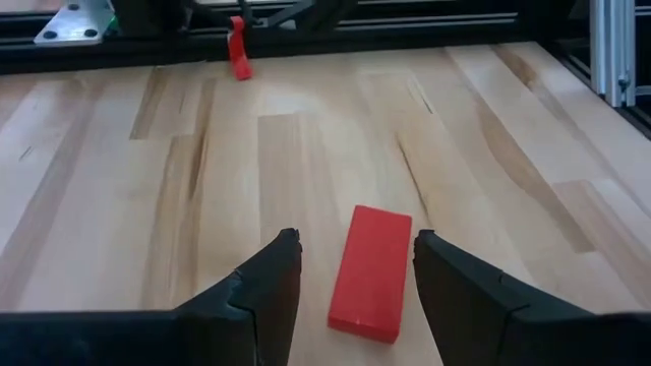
Prompt: x, y, z in centimeters of the small red clip relative to the camera (x forward, y left, z up)?
Response: (27.0, 7.1, 9.6)

